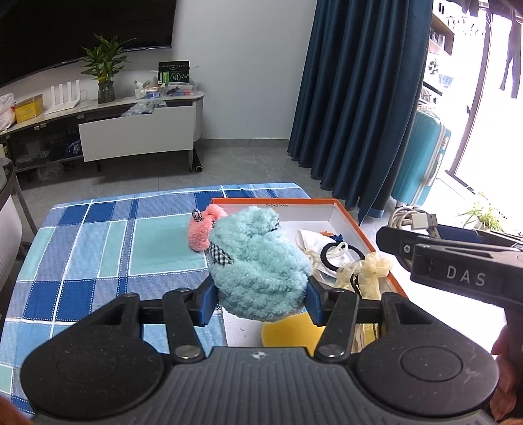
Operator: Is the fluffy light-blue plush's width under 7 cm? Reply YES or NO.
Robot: YES
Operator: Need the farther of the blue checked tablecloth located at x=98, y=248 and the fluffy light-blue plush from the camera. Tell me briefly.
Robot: The blue checked tablecloth is further away.
